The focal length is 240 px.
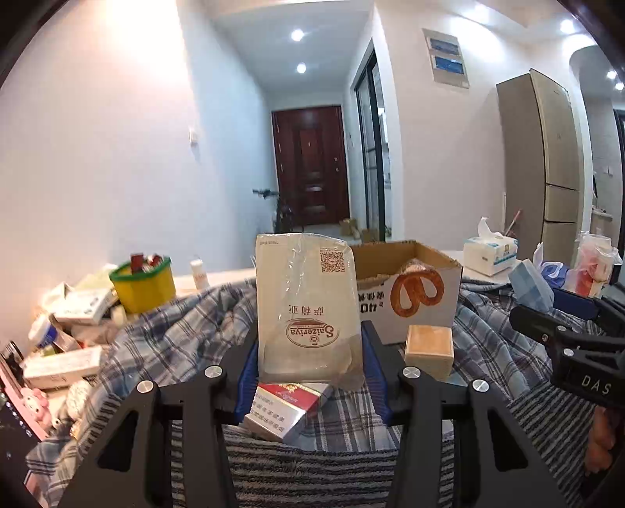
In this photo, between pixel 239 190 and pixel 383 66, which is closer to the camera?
pixel 383 66

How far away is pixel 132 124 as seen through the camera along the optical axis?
61.9 centimetres

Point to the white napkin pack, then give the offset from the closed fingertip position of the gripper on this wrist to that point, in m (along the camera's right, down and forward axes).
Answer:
[309, 308], offset (-0.001, -0.014, -0.023)

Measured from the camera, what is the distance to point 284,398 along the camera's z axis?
18.9 centimetres

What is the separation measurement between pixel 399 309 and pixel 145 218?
3.131ft

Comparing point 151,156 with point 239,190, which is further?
point 239,190

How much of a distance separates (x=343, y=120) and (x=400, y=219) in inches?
114.35

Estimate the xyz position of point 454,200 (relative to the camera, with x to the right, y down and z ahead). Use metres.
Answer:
(1.013, -0.451, 1.456)

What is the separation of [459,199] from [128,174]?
6.308ft

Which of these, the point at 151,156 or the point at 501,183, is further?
the point at 501,183

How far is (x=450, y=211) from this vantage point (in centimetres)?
148.6

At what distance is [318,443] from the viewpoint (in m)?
0.165

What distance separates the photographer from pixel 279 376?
0.092 meters

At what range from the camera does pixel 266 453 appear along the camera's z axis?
12.2 cm

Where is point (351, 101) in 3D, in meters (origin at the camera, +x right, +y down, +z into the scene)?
(0.551, -2.294, 2.802)

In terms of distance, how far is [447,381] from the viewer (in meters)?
0.206

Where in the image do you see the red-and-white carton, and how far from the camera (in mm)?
(286, 406), 179 mm

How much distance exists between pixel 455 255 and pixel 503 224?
1.543 metres

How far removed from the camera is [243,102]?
2.052 meters
